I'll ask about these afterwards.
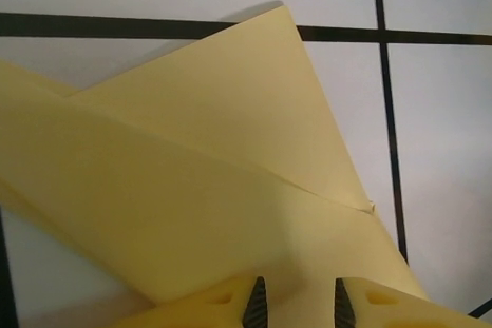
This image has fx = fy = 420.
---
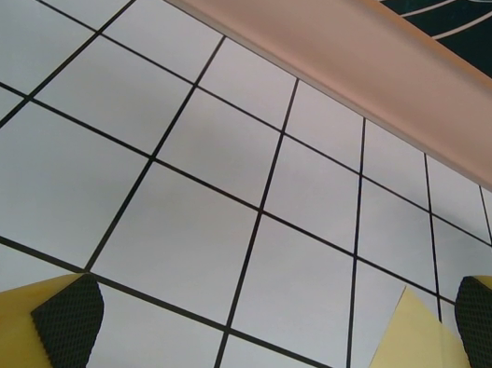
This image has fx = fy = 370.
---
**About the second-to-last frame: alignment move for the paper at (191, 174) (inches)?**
left 0.9 inches; up 1.1 inches

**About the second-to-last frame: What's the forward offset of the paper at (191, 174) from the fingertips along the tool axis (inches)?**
0.2 inches

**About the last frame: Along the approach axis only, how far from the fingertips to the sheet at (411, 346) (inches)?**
5.5 inches

